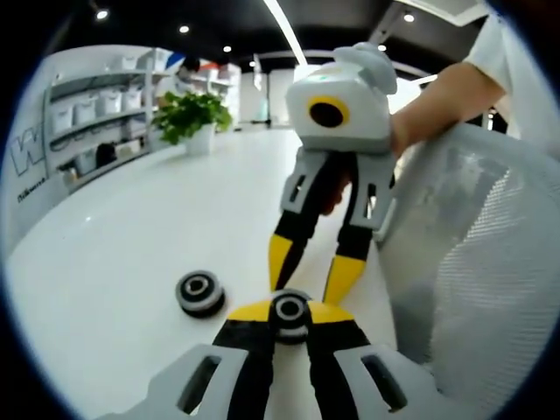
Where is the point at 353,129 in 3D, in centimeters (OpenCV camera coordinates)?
(4.5, -5.7, 10.9)

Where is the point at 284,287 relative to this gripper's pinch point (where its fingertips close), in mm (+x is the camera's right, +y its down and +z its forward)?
(-4, 7, 45)

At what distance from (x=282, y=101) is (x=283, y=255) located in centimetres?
528.9

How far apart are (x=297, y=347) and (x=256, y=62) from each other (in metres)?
2.264

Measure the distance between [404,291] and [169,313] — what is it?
0.754 ft

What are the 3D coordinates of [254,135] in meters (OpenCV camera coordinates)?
(-0.241, -0.612, 1.316)

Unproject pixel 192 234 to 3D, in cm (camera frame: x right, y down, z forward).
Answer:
(-12.5, 2.6, 22.5)

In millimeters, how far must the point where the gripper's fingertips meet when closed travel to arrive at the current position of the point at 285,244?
45

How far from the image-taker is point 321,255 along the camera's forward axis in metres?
0.198

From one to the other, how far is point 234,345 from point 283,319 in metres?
0.059

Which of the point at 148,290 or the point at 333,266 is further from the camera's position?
the point at 148,290

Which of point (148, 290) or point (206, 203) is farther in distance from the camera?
point (206, 203)

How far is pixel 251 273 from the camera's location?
0.174 m

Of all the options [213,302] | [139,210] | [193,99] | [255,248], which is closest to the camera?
[213,302]

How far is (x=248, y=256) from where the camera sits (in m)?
0.195

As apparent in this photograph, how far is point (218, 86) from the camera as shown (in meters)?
3.101

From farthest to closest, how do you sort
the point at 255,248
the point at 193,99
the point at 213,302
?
the point at 193,99 > the point at 255,248 > the point at 213,302

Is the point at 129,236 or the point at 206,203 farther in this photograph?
the point at 206,203

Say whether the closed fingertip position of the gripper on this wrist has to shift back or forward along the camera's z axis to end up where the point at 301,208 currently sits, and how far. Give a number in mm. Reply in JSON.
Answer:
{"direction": "forward", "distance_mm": 30}

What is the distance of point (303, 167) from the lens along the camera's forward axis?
15.6 centimetres

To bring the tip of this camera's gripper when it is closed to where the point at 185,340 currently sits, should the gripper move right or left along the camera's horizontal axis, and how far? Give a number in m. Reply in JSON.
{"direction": "left", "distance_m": 0.082}

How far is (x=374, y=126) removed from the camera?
0.334ft

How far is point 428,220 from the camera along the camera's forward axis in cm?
17.1

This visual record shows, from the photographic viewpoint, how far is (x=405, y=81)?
3.257 metres

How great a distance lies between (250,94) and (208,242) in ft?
17.178

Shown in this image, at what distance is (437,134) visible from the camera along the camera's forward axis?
0.167 metres

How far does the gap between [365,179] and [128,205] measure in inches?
17.71
